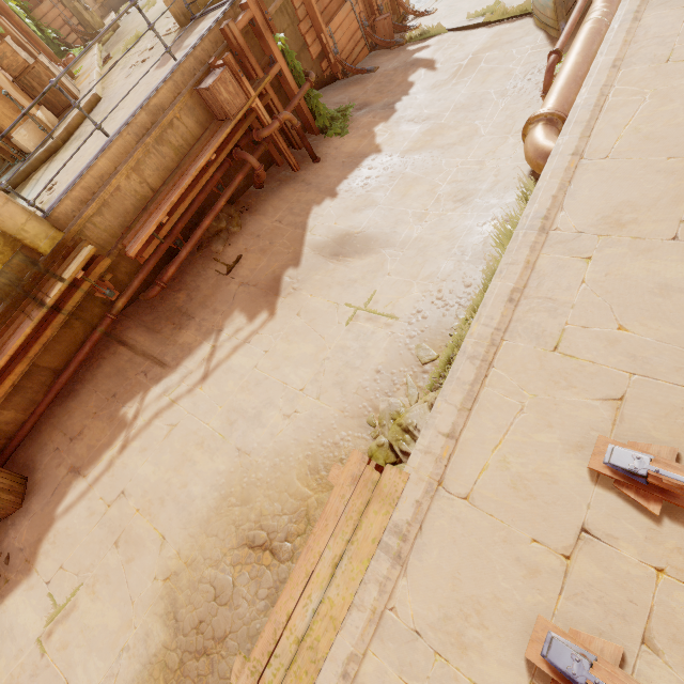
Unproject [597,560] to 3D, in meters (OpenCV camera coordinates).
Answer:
(1.87, 1.60, 2.50)

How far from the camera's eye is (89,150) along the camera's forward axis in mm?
6562

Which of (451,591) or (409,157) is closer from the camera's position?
(451,591)

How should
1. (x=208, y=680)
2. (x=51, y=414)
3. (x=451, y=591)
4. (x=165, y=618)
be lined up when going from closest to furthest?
(x=451, y=591)
(x=208, y=680)
(x=165, y=618)
(x=51, y=414)

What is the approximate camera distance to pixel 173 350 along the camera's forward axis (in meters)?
6.48

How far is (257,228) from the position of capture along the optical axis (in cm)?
766

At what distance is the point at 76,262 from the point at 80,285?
505 mm

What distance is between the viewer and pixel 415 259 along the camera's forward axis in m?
5.92

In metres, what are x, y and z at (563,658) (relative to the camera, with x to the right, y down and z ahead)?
(1.47, 2.10, 2.27)

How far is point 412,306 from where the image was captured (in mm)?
5312

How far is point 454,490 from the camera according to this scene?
122 inches

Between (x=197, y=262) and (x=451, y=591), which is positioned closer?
(x=451, y=591)

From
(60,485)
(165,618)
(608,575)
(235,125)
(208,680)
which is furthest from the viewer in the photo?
(235,125)

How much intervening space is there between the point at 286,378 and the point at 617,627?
4.34m

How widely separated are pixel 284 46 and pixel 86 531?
10133 millimetres

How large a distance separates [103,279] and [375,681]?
7.16m

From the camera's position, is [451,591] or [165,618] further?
[165,618]

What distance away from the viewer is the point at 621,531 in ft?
8.24

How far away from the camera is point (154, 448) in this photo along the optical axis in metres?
5.28

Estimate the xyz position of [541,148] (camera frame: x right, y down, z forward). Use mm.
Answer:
(3114, -3031, 5344)

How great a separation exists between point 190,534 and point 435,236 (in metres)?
5.88

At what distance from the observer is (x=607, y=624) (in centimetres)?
234

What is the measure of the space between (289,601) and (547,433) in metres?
2.91
